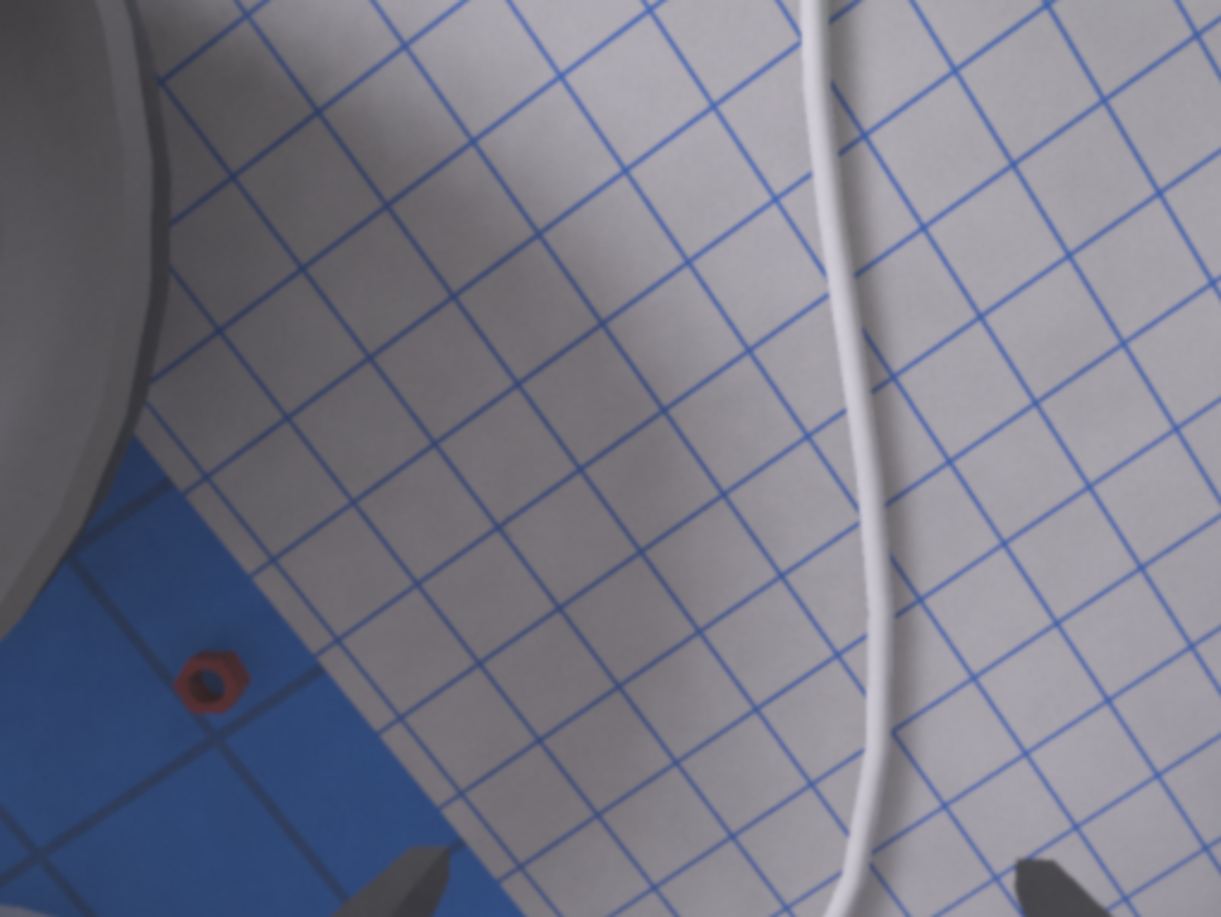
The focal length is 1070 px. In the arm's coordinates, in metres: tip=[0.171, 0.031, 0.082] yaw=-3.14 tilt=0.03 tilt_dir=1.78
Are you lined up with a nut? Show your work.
Nut: at (202, 693)
Where the gripper would land: (736, 663)
Offset right in the picture: about -0.092 m
Offset up in the picture: about -0.007 m
Picture right, in the arm's axes = (cos(yaw), sin(yaw)) = (cos(-3.14), sin(-3.14)) = (-1.000, -0.002)
Picture up, in the arm's axes = (-sin(yaw), cos(yaw)) = (0.002, -1.000)
Move = offset right * picture right + offset up * picture up = -0.092 * (-1.000, -0.002) + (-0.007) * (0.002, -1.000) = (0.092, 0.007) m
Target = tip + move = (0.171, 0.031) + (0.092, 0.007) = (0.263, 0.038) m
Length of the move = sqrt(0.092^2 + 0.007^2) = 0.092 m
Lined up (within 0.02 m)? 0.092 >= 0.02, so no
